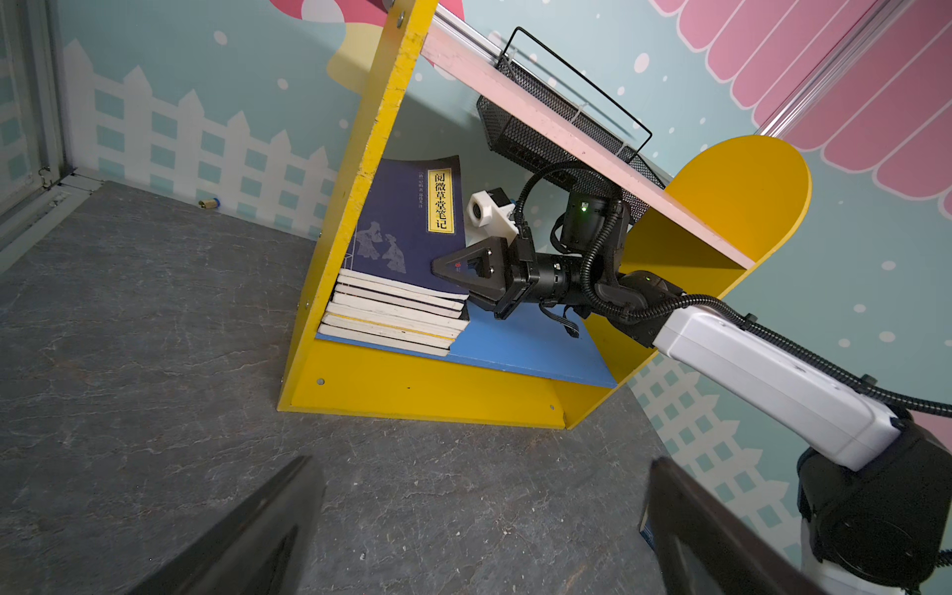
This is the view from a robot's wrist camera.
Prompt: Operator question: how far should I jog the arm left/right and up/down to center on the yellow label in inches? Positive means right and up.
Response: -1.9, 0.5

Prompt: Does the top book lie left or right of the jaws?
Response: left

